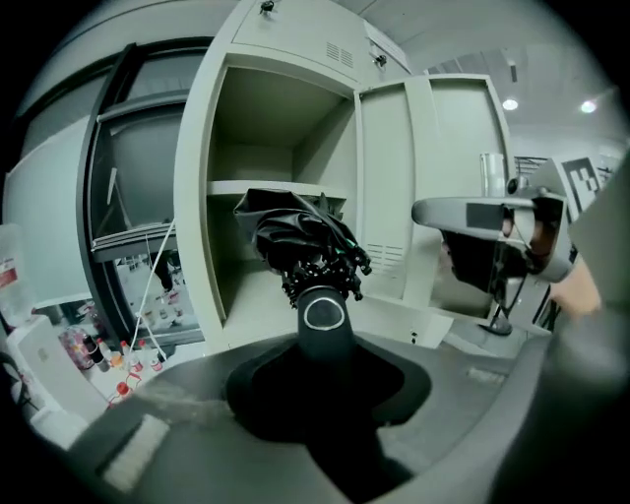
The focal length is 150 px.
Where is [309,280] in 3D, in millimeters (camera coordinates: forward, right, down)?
(99, -5, 18)

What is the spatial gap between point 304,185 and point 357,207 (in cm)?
10.5

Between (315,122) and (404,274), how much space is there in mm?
431

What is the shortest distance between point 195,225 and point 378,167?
11.25 inches

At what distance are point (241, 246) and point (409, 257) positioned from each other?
513 mm

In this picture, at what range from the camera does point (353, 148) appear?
9.82 inches

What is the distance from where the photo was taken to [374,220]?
250mm

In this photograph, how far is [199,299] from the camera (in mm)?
151

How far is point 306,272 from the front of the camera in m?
0.10

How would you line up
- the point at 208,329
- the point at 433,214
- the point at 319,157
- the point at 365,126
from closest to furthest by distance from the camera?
the point at 433,214, the point at 208,329, the point at 365,126, the point at 319,157

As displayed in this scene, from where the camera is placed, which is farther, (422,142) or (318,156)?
(318,156)

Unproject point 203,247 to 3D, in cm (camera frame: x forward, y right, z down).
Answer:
(14.7, -13.2, -0.7)

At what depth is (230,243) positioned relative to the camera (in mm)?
482

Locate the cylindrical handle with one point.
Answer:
[323, 313]

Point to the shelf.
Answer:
(262, 187)

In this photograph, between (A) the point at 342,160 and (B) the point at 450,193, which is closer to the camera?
(B) the point at 450,193

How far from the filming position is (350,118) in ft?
0.78

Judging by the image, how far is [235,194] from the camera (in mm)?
205

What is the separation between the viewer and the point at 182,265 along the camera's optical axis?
0.444 ft
